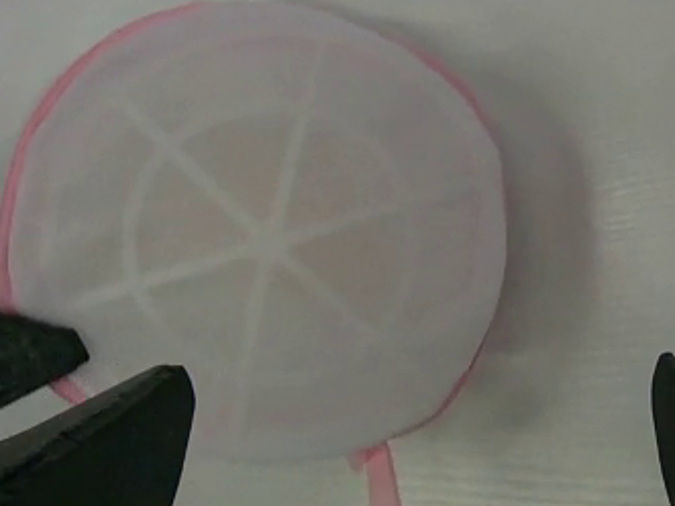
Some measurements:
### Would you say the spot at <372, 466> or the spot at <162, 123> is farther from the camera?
Looks like the spot at <372, 466>.

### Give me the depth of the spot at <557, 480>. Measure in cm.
Roughly 30.6 cm from the viewpoint.

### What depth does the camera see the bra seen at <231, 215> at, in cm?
26.7 cm, roughly.

